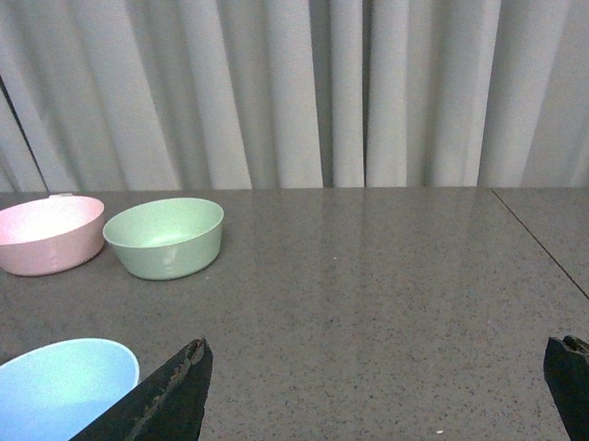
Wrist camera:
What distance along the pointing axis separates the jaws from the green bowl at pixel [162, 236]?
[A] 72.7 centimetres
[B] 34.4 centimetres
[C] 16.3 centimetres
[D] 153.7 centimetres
[B] 34.4 centimetres
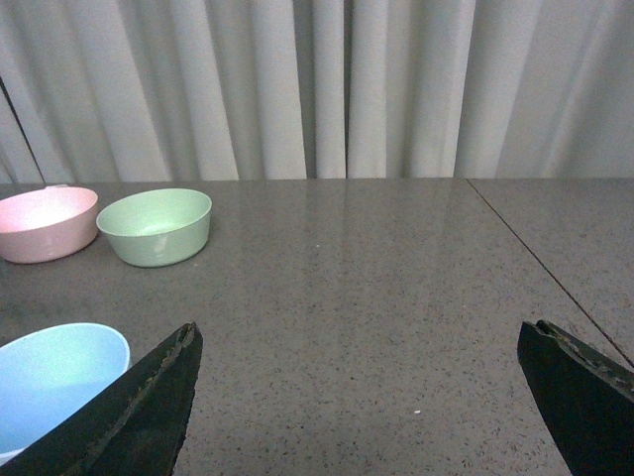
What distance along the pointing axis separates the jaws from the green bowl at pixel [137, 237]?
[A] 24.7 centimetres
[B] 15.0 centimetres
[A] 24.7 centimetres
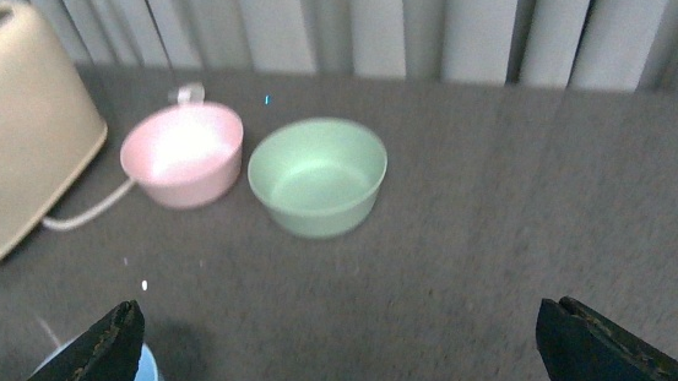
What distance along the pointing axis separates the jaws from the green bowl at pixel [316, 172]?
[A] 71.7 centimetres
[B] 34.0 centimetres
[B] 34.0 centimetres
